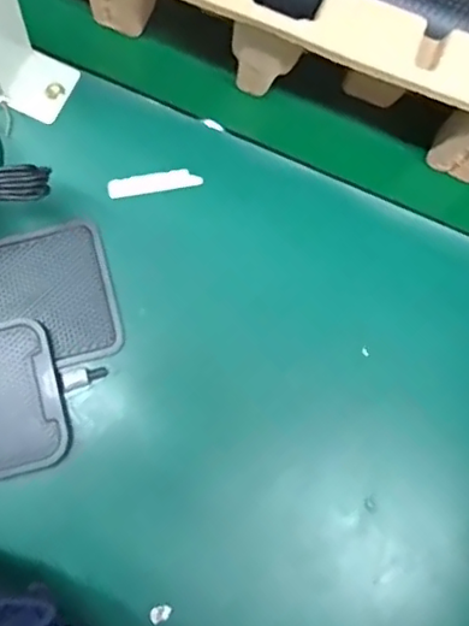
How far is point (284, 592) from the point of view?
0.454 meters

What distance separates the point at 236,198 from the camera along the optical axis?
1.430 ft

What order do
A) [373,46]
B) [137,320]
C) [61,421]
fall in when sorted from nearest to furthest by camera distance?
[373,46]
[61,421]
[137,320]

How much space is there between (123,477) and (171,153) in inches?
8.06

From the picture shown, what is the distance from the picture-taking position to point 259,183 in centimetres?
43.4

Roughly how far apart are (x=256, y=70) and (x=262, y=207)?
8.7 centimetres

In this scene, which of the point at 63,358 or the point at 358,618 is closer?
the point at 63,358

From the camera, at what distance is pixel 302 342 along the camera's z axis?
18.54 inches

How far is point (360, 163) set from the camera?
0.477m

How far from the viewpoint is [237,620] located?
17.56 inches

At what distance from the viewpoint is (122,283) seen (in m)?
0.438

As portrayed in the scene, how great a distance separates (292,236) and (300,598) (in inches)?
8.51

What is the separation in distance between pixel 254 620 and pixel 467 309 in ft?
0.741

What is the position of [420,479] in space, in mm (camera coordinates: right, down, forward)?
(110, 97, 463)

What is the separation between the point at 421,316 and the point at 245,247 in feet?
0.387

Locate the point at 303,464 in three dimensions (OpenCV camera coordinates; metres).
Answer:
(0.041, 0.092, 0.471)

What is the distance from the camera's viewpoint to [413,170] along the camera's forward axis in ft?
1.541

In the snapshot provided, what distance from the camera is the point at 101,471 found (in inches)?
17.56

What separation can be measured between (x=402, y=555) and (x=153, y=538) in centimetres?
14.8

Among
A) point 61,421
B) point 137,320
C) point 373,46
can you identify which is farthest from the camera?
point 137,320

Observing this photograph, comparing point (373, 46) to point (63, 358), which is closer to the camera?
point (373, 46)

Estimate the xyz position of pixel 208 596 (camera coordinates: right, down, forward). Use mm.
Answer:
(-18, 166, 448)

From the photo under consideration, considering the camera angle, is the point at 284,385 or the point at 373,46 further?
the point at 284,385
